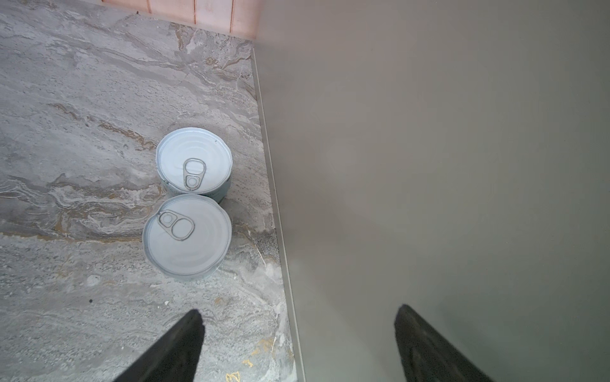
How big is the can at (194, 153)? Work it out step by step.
Actual size ≈ 7.1 cm
Endpoints: (189, 193), (198, 128)
Size in pixels = √((198 − 189)² + (193 − 128)²) = 66 px
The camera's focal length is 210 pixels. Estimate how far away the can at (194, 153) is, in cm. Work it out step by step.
Distance from the camera = focal length × actual size ÷ size in pixels = 210 × 7.1 ÷ 66 = 22.6 cm
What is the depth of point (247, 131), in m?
0.34
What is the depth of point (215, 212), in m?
0.22
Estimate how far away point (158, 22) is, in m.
0.35
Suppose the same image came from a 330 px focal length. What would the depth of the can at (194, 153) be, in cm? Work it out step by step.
Distance from the camera = focal length × actual size ÷ size in pixels = 330 × 7.1 ÷ 66 = 35.5 cm
